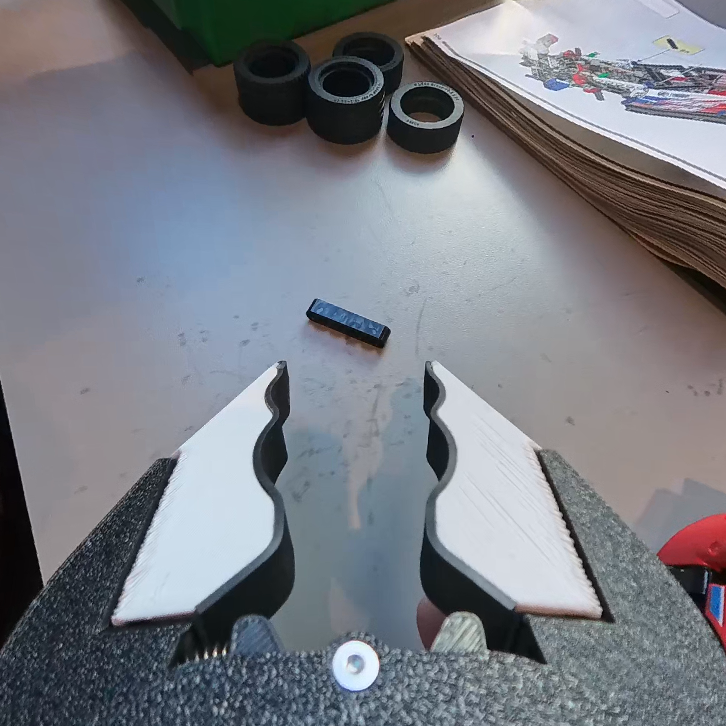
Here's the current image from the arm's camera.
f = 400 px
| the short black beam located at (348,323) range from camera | 18.4 cm |
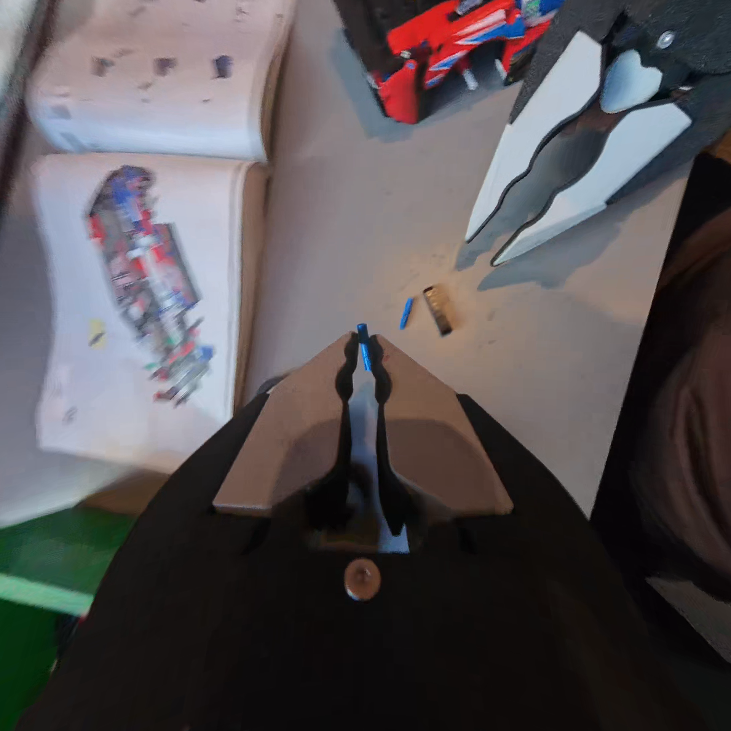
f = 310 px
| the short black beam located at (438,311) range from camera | 23.7 cm |
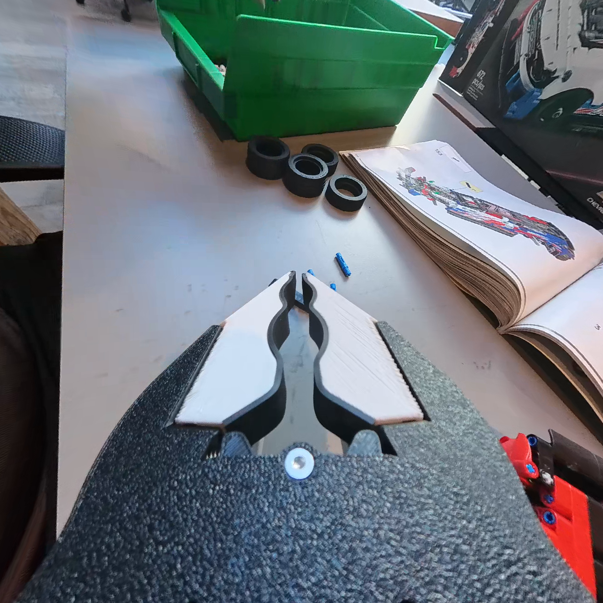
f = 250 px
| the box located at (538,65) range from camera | 40.5 cm |
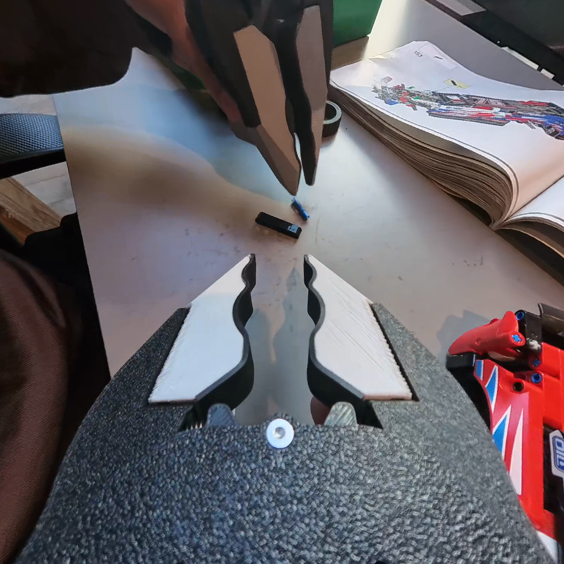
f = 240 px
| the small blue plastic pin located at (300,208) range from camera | 20.4 cm |
